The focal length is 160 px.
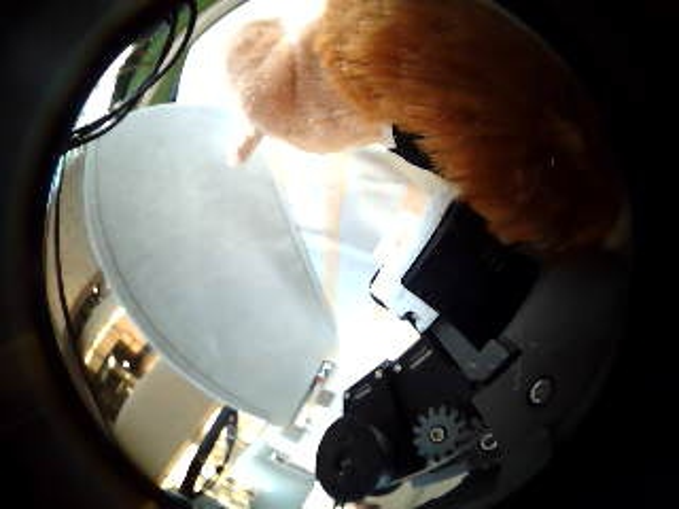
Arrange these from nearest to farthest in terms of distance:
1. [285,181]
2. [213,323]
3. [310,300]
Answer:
[213,323] < [285,181] < [310,300]

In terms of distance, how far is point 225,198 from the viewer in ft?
0.334

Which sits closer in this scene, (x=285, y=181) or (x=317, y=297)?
(x=285, y=181)

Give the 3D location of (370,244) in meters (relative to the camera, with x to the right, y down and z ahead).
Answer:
(0.029, -0.005, 0.147)

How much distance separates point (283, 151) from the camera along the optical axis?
0.132 m

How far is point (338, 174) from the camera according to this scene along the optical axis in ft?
0.412

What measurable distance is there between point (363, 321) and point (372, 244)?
0.117 metres

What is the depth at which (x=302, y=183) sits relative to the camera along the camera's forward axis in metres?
0.141

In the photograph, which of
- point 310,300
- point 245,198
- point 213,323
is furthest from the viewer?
point 310,300

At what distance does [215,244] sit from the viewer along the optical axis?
0.307 ft

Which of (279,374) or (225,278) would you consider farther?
(279,374)

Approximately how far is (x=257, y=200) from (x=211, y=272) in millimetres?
72

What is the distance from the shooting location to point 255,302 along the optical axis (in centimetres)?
12.0

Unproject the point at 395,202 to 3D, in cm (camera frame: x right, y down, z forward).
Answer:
(4.5, -3.7, 12.0)

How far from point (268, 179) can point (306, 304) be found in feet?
0.458

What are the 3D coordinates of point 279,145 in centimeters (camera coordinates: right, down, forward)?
(-5.6, -9.9, 13.0)

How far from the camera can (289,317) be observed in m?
0.152

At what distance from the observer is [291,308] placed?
15.6 cm

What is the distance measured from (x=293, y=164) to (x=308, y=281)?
4.93 inches

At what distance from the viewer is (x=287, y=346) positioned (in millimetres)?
144

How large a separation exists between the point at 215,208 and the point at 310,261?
0.378ft

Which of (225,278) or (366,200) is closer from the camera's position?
(225,278)

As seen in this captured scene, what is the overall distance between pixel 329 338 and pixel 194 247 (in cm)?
20.7
